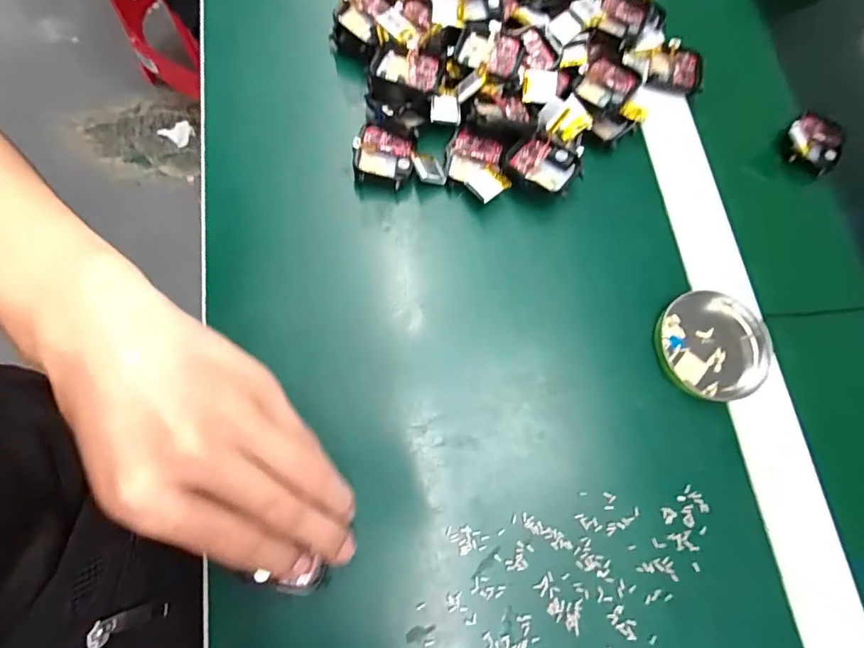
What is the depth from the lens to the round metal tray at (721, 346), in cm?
27.3
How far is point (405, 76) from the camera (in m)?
0.278
